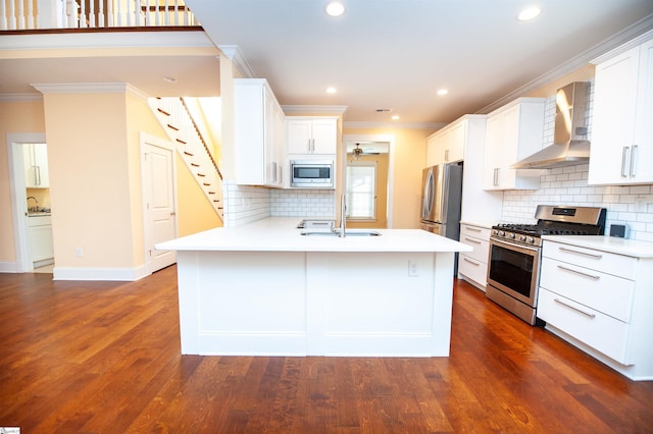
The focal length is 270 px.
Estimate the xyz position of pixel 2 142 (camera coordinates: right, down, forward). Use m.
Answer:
(-4.79, -1.11, 4.03)

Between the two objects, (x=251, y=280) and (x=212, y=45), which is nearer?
(x=251, y=280)

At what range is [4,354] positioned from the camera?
2.05 meters

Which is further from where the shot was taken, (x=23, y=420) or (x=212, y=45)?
(x=212, y=45)

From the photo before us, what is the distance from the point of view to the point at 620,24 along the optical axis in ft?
7.17

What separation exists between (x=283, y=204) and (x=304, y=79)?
1810 millimetres

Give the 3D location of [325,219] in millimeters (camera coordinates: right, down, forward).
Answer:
(-8, 38, 4074)

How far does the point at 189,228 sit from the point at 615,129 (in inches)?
226

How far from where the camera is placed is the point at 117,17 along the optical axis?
279 centimetres

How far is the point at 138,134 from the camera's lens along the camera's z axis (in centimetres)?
381

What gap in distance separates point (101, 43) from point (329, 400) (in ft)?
12.2

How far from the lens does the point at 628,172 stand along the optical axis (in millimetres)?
2033

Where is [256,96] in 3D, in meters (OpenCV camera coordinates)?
(-0.65, -1.13, 2.54)

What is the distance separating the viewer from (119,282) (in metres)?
3.70

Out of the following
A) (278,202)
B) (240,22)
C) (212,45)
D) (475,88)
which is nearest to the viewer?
(240,22)

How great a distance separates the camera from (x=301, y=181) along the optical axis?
378 cm

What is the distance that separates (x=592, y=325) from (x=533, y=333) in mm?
492

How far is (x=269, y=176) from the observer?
283cm

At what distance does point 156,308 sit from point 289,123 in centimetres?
275

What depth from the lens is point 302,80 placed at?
3281 millimetres

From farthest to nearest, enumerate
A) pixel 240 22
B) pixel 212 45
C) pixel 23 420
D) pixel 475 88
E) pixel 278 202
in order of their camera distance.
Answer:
1. pixel 278 202
2. pixel 475 88
3. pixel 212 45
4. pixel 240 22
5. pixel 23 420

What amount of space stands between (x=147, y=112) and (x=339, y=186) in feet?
10.2
